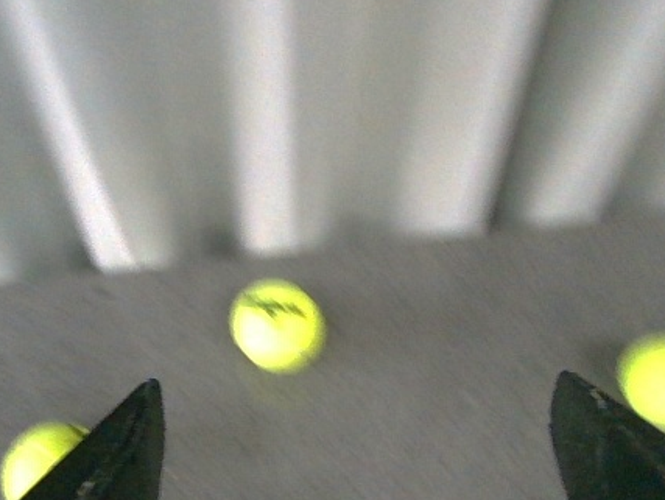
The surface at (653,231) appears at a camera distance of 0.66 m.
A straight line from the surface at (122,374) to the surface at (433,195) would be 0.32 m long.
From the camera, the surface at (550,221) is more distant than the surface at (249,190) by 0.10 m.
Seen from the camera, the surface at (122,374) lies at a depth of 0.49 m.
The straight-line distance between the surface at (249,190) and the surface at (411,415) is 0.23 m.
